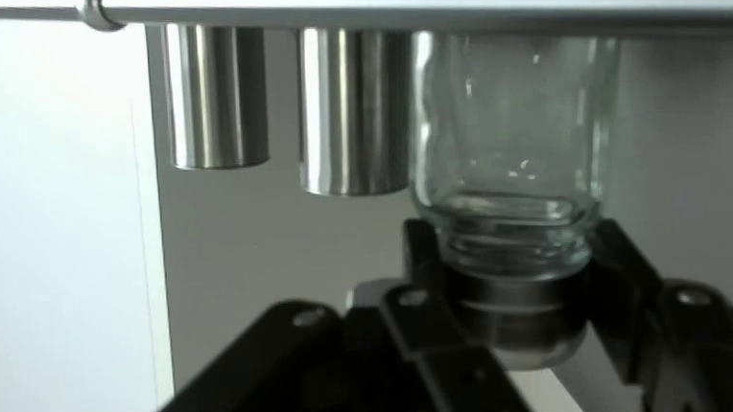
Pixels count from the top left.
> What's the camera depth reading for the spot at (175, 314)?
0.451m.
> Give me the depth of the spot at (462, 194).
0.156m.
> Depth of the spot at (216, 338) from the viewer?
0.480m.
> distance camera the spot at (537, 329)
0.149m.
